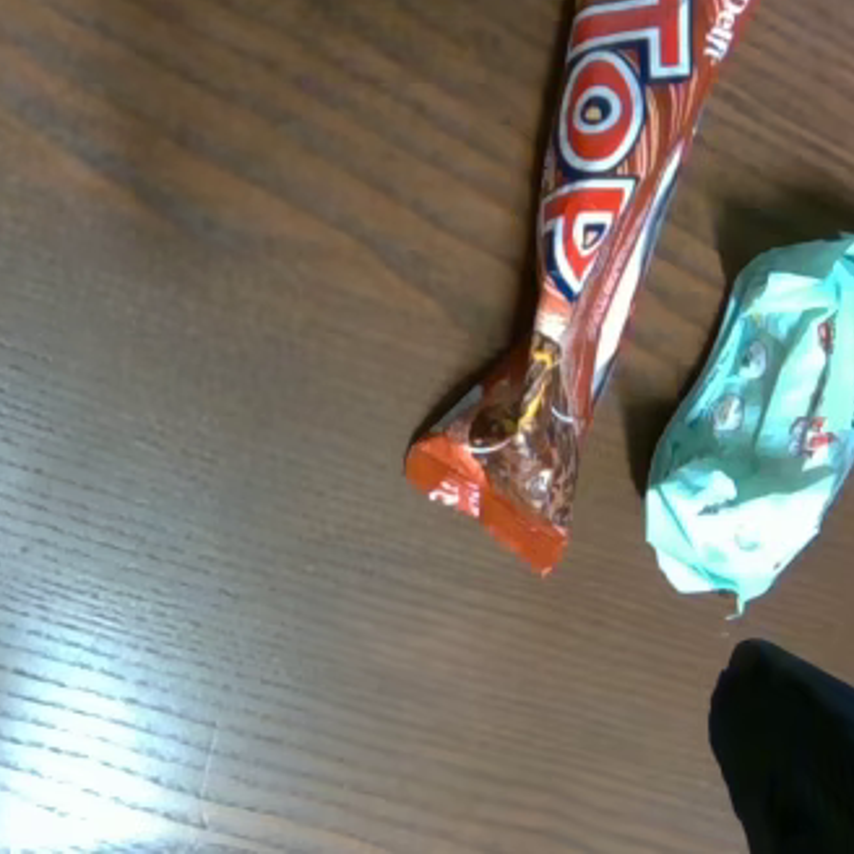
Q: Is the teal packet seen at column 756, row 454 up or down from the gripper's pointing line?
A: Down.
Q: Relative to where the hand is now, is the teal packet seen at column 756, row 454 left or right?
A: Right.
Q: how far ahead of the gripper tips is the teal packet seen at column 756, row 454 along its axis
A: 139 mm.
